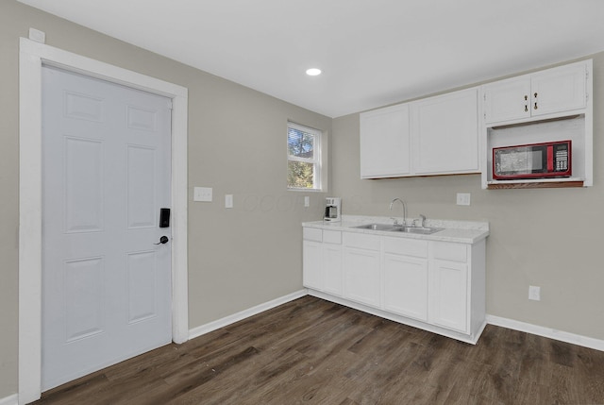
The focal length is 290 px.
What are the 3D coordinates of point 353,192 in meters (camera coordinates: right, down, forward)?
(0.70, -0.14, 3.94)

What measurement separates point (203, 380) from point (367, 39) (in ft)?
8.99

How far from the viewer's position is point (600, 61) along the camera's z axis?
2.36 metres

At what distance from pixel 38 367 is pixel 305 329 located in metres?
1.96

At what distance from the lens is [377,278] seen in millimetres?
2998

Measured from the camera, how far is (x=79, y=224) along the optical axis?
2.03 m

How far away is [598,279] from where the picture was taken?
237cm

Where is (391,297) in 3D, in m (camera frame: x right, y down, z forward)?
(0.90, 0.96, 2.90)

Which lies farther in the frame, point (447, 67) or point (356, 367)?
point (447, 67)

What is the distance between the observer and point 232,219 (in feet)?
9.59

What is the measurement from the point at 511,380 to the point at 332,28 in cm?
274

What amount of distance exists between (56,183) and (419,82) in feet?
10.5

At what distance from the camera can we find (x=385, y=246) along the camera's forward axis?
116 inches

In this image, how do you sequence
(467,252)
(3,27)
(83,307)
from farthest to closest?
(467,252) → (83,307) → (3,27)

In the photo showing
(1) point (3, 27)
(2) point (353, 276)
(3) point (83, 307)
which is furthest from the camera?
(2) point (353, 276)

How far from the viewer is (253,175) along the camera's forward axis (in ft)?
10.2

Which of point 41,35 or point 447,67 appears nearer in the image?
point 41,35

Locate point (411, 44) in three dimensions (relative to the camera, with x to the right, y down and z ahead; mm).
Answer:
(846, -1224, 2236)

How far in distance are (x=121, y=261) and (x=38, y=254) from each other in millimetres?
506

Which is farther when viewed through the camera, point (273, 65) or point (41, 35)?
point (273, 65)

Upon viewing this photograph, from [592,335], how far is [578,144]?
1.59 meters

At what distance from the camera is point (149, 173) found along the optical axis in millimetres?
2371

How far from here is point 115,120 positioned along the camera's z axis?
7.14ft
